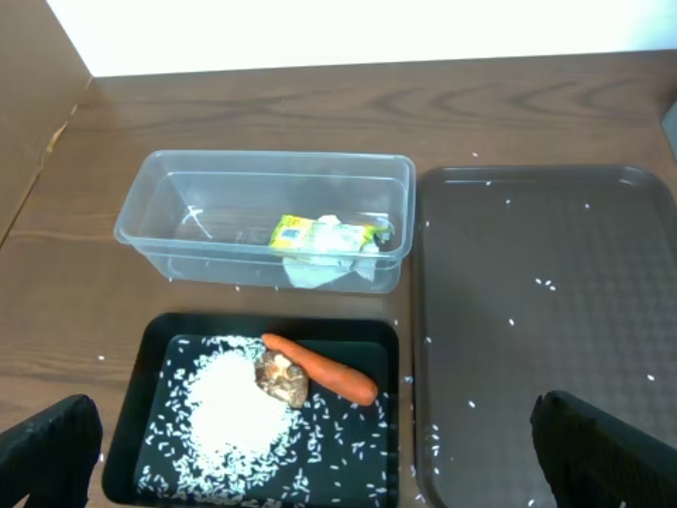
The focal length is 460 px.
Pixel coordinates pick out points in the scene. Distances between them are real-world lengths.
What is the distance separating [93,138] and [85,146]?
0.058 ft

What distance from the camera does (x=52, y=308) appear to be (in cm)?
55.4

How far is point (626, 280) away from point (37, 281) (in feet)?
2.332

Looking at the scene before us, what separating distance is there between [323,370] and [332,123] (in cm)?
38.2

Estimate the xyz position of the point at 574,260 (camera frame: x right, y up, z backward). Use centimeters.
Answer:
(26.6, -0.7, -52.7)

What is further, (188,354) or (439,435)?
(188,354)

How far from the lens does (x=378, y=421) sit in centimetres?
45.1

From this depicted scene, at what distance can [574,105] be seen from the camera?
658 mm

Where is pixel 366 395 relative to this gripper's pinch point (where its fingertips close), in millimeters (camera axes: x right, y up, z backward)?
(31, -103, -349)

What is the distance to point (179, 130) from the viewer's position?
70.7 centimetres

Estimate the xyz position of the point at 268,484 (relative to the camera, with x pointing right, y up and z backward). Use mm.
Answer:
(-66, -218, -429)

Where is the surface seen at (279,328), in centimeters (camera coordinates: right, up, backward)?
(-6.6, -8.3, -51.0)

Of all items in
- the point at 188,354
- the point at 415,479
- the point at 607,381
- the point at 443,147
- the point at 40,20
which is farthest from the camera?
the point at 40,20

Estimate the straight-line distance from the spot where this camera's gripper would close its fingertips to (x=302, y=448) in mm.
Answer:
383

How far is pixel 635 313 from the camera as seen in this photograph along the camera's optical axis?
487 mm

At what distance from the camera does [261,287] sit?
54.6cm

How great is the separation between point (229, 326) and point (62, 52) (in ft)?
1.891

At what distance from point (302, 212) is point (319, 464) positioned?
29.8 cm

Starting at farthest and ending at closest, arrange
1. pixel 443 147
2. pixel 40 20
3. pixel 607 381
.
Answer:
pixel 40 20 > pixel 443 147 > pixel 607 381

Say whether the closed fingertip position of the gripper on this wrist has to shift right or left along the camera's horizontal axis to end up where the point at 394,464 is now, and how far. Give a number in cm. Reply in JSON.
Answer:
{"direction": "right", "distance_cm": 5.7}

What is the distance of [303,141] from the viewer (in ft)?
2.192

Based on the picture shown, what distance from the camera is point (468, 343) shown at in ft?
1.593

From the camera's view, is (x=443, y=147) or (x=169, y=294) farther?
(x=443, y=147)

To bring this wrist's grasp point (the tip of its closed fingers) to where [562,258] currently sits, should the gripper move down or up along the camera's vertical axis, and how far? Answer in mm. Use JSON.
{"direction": "up", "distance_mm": 28}

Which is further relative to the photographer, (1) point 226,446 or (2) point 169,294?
(2) point 169,294

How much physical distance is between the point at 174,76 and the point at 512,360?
0.695 meters

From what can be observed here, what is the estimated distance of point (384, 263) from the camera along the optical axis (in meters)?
0.466
